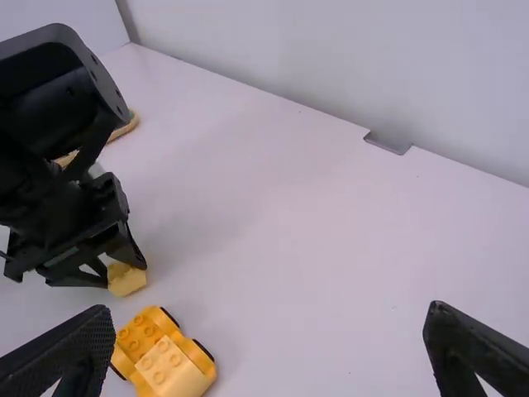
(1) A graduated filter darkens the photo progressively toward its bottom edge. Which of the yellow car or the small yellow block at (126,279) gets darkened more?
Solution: the yellow car
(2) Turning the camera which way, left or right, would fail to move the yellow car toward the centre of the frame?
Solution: right
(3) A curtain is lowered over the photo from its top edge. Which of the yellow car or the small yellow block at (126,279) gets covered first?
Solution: the small yellow block
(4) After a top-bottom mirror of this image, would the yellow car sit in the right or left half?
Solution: left
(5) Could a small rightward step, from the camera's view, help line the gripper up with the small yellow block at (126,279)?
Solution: no
